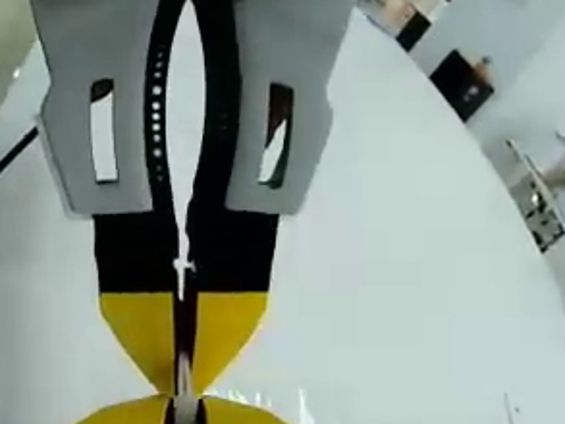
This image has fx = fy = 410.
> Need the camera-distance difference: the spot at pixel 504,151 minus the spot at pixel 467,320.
2074 mm
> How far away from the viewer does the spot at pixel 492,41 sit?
2589 mm
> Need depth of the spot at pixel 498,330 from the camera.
516 mm
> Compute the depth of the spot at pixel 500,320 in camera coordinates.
540 mm
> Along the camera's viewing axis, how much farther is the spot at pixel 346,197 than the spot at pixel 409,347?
89 mm
